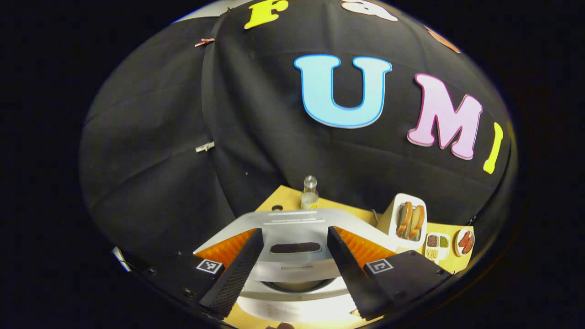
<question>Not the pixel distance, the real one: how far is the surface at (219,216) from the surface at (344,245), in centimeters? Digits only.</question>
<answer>94.3</answer>
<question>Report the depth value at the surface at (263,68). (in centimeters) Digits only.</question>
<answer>44.0</answer>
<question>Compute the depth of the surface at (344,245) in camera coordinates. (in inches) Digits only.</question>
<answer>4.2</answer>
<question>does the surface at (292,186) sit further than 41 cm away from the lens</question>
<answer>yes</answer>
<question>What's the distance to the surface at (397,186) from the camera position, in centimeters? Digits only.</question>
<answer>46.5</answer>
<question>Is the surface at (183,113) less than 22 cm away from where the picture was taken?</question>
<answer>no</answer>
